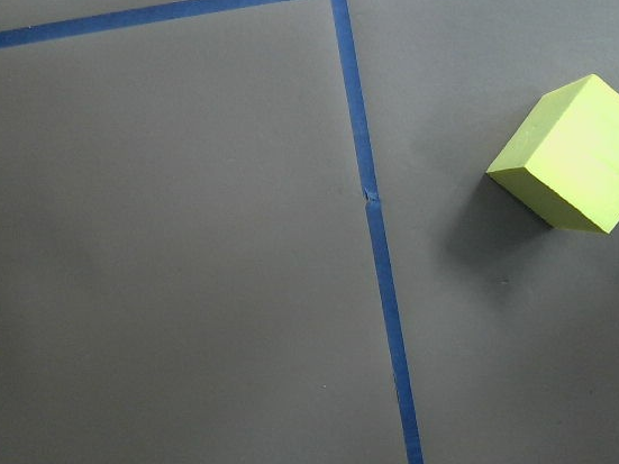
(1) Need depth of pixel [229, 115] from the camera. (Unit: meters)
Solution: 0.325 m from the camera.
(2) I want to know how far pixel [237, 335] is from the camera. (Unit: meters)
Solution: It's about 0.332 m away.
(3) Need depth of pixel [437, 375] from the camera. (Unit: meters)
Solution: About 0.335 m from the camera.
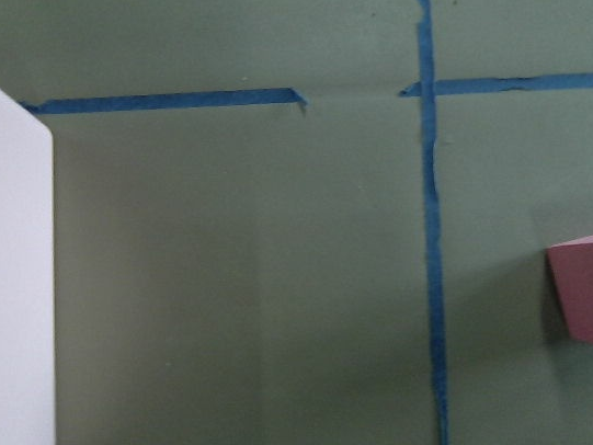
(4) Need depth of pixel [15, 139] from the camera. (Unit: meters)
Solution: 0.287 m from the camera.
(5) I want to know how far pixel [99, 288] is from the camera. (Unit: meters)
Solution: It's about 0.334 m away.
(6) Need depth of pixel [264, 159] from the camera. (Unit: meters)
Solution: About 0.341 m from the camera.
